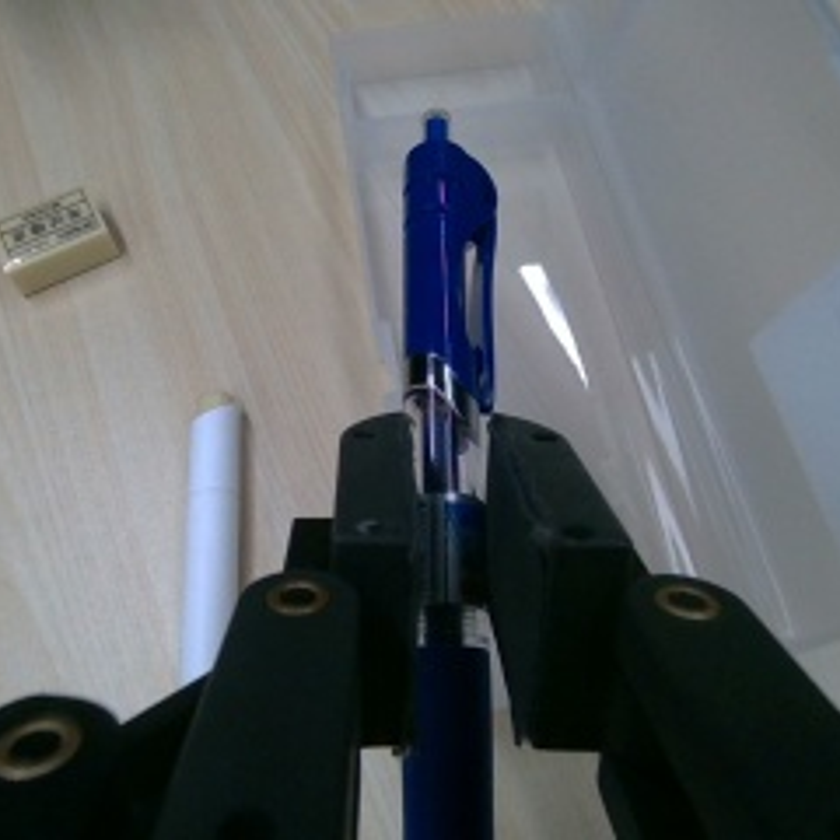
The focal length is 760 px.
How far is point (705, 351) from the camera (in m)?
0.204
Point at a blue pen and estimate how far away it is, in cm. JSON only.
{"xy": [449, 187], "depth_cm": 11.7}
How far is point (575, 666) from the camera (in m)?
0.073
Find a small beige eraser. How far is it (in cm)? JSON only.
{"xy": [57, 243], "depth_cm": 22.3}
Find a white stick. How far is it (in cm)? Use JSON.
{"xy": [218, 421], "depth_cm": 19.5}
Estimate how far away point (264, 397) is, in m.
0.210
